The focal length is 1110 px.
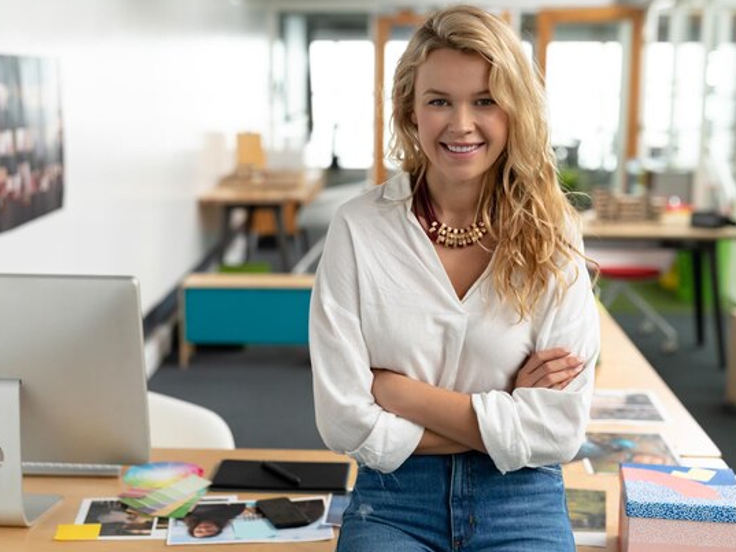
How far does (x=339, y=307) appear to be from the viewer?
2.16 m

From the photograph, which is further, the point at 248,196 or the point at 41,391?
the point at 248,196

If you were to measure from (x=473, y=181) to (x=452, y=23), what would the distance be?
324 mm

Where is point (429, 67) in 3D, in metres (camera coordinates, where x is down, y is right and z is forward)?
(-0.39, 0.12, 2.09)

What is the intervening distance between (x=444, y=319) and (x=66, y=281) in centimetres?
77

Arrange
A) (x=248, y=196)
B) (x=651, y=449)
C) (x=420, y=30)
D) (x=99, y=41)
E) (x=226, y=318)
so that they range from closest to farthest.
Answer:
(x=420, y=30) → (x=651, y=449) → (x=99, y=41) → (x=226, y=318) → (x=248, y=196)

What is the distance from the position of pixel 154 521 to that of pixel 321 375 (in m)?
0.55

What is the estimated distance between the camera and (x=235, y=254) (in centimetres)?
1128

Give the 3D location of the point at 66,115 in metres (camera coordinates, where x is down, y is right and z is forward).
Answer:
(-0.75, -1.41, 5.19)

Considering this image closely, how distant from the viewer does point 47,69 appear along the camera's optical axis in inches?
193

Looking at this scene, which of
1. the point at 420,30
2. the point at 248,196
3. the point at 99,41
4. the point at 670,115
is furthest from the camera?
the point at 670,115

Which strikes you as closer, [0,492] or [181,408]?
[0,492]

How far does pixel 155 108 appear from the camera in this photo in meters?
7.18

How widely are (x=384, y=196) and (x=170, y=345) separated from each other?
5.57 metres

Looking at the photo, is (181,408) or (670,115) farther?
(670,115)

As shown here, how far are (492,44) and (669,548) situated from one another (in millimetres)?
992

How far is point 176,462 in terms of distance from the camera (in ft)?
8.93

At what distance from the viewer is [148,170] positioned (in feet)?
22.9

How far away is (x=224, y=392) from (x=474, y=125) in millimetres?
4755

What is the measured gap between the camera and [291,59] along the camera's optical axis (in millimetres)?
13457

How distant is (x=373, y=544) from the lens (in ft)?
6.79

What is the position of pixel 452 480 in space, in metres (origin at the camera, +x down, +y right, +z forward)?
(0.39, 0.16, 2.14)

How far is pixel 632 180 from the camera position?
11294mm
